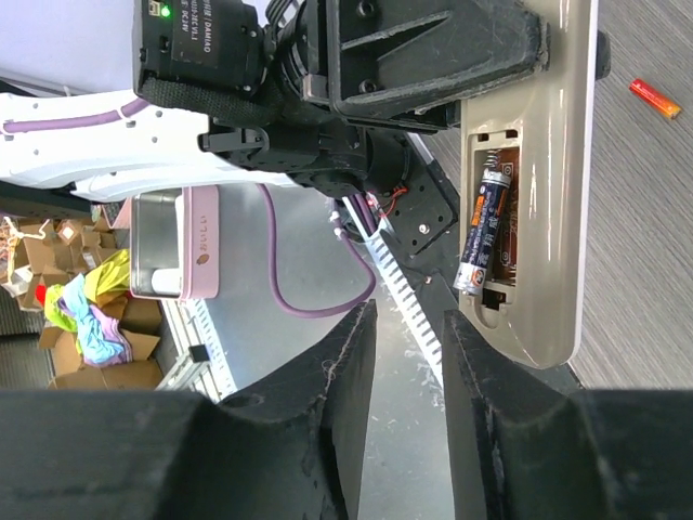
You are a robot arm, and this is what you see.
In this image, how far are the gripper's fingertips from the remote control near x=549, y=184?
=> 5.9 cm.
